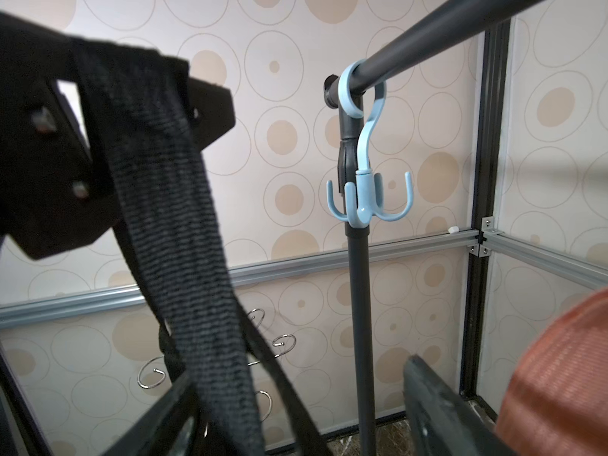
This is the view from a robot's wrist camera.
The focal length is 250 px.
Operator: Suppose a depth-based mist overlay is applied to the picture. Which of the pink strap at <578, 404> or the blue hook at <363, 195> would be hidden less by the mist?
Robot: The pink strap
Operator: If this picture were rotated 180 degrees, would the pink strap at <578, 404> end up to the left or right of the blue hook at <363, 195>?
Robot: Left
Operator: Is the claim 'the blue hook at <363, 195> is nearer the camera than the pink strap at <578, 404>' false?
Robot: Yes
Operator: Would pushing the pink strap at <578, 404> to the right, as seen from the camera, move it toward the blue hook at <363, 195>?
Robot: No
